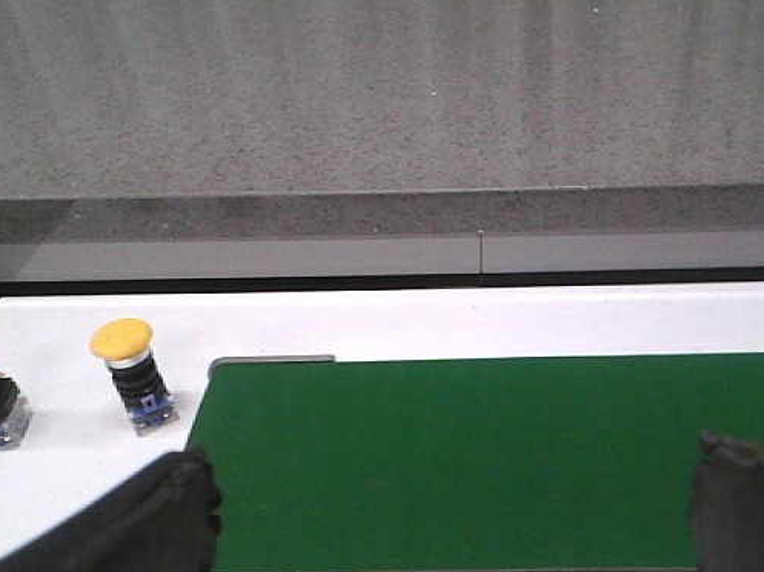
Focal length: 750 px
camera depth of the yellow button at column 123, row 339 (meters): 0.486
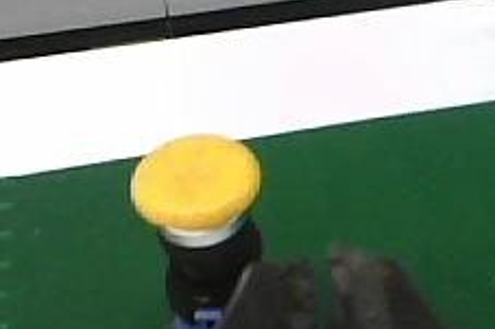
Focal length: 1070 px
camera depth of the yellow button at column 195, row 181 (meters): 0.312
